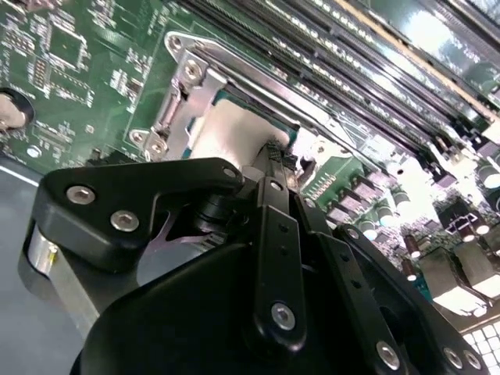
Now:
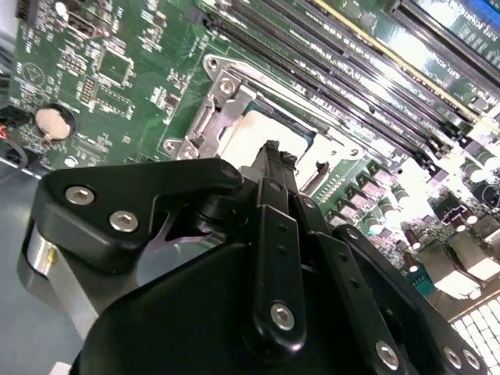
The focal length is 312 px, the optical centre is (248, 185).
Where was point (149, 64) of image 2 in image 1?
[104, 43]
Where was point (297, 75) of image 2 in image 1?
[275, 57]
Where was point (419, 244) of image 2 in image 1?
[418, 253]
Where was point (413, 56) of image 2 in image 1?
[420, 35]
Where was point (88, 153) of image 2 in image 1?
[51, 143]
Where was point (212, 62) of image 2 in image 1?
[176, 40]
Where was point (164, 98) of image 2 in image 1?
[125, 83]
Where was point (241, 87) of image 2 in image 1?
[209, 71]
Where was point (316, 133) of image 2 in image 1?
[300, 126]
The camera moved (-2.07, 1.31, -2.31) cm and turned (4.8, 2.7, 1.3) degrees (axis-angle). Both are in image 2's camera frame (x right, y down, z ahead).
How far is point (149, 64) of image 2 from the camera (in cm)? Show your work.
Match in image 1: (104, 43)
Lens distortion: small
Corrected for the turn = (104, 43) rotated by (-4.8, -2.7, -1.3) degrees = (88, 74)
Parallax in x = 88 - 149 = -61 px
Pixels from centre = 88 - 248 = -160 px
Depth = (focal length * move right - pixels from centre * move ahead) / parallax = (312 * (-2.07) - (-160) * (-2.31)) / (-61) = (-645.84 - 369.6) / (-61) = -1015.44 / (-61) = 16.6 cm
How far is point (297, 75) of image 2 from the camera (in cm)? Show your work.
Match in image 1: (275, 57)
Lens distortion: small
Corrected for the turn = (275, 57) rotated by (-4.8, -2.7, -1.3) degrees = (257, 86)
Parallax in x = 257 - 297 = -40 px
Pixels from centre = 257 - 248 = 9 px
Depth = (focal length * move right - pixels from centre * move ahead) / parallax = (312 * (-2.07) - 9 * (-2.31)) / (-40) = (-645.84 - (-20.79)) / (-40) = -625.05 / (-40) = 15.6 cm
